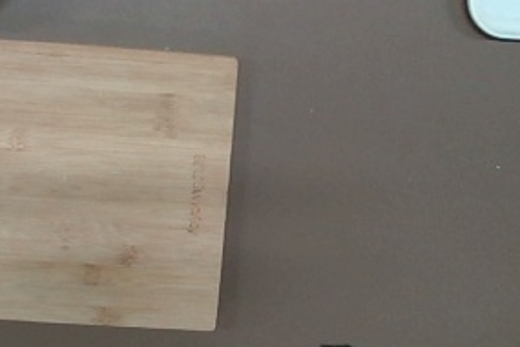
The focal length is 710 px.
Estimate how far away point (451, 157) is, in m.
0.612
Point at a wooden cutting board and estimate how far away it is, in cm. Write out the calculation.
Pixel: (90, 148)
Edges: (21, 318), (38, 44)
Size in pixels = √((38 − 21)² + (318 − 44)²) = 275 px
Real size ≈ 23.2 cm
Distance = focal length × real size ÷ size in pixels = 710 × 23.2 ÷ 275 = 59.9 cm
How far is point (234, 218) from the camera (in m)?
0.610
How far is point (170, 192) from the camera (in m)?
0.596
